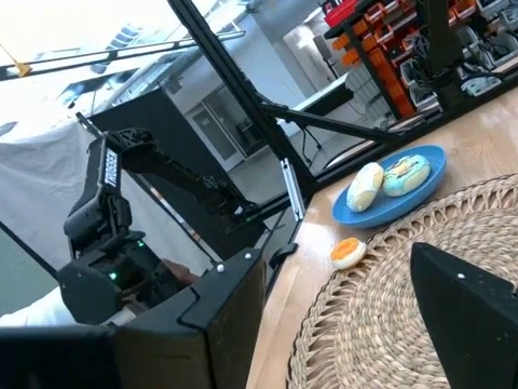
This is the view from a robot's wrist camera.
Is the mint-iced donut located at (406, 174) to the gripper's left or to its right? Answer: right
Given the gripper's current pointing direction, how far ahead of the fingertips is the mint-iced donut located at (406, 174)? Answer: 394 mm
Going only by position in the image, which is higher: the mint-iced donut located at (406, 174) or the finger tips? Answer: the mint-iced donut located at (406, 174)
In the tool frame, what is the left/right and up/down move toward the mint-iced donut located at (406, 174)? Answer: 134 mm to the right and 88 mm down
